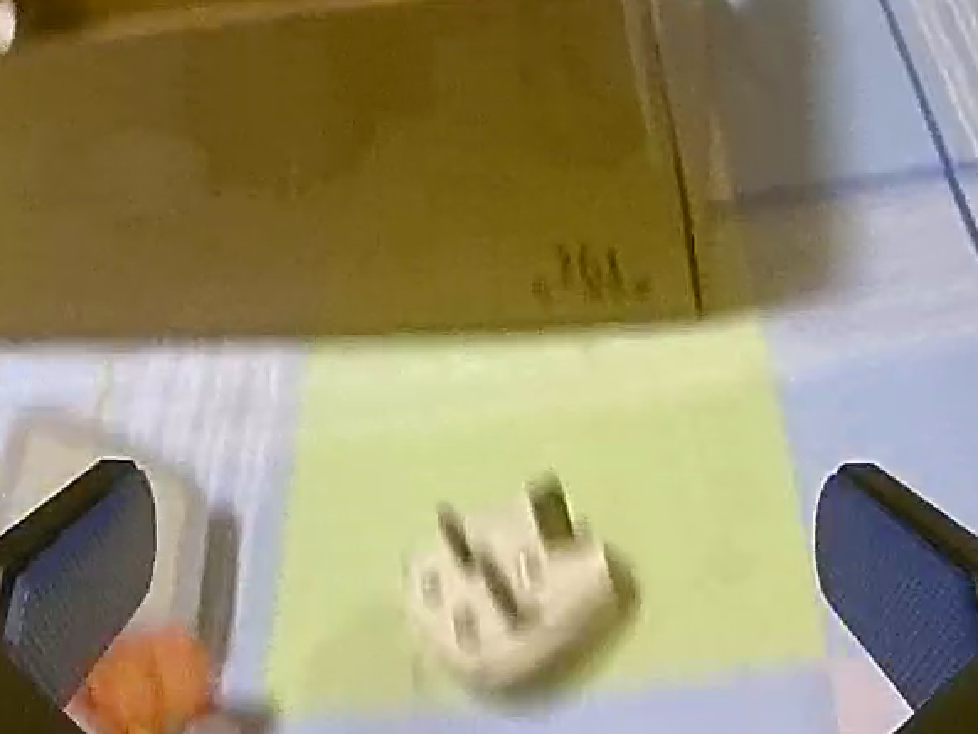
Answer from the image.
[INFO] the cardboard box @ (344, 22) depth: 32.4 centimetres.
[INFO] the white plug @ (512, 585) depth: 29.9 centimetres.
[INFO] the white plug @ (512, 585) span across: 5.1 centimetres.
